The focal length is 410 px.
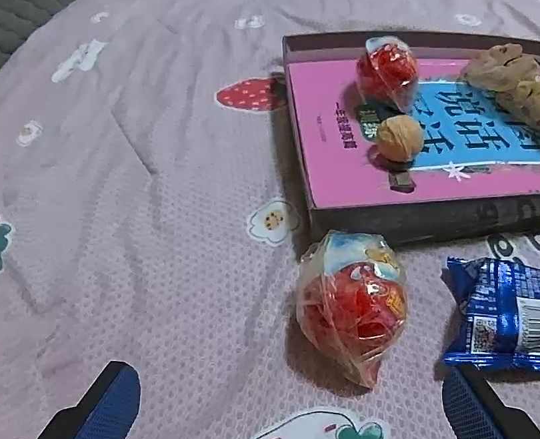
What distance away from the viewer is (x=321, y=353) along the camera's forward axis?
18.6 cm

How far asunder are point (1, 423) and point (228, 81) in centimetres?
32.5

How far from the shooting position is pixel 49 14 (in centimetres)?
72.2

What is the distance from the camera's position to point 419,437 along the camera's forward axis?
0.151 m

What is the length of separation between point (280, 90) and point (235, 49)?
0.323ft

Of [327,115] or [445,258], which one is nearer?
[445,258]

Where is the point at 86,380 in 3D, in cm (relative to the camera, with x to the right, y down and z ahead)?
(-9.3, 7.8, 18.0)

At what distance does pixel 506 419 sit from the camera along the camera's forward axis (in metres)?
0.075

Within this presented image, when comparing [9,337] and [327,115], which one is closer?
[9,337]

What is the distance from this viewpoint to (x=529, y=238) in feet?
0.739

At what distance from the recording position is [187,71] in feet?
1.268

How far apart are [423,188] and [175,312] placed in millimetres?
172

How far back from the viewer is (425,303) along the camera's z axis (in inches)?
7.99

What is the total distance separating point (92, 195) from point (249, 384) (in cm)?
17.8

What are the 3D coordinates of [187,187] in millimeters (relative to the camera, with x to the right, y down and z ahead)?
(-56, -22, 272)

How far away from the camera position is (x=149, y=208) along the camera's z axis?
0.857 feet

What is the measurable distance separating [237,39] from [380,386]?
38.3 centimetres

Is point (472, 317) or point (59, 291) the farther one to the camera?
point (59, 291)

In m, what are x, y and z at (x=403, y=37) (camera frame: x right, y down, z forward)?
(0.128, -0.183, 0.364)

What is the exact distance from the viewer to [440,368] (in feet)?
0.572

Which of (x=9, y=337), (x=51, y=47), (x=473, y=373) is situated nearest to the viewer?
(x=473, y=373)

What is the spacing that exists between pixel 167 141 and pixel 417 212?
0.195 meters

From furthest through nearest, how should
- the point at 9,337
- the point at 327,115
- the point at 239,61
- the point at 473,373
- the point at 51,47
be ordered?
the point at 51,47 → the point at 239,61 → the point at 327,115 → the point at 9,337 → the point at 473,373
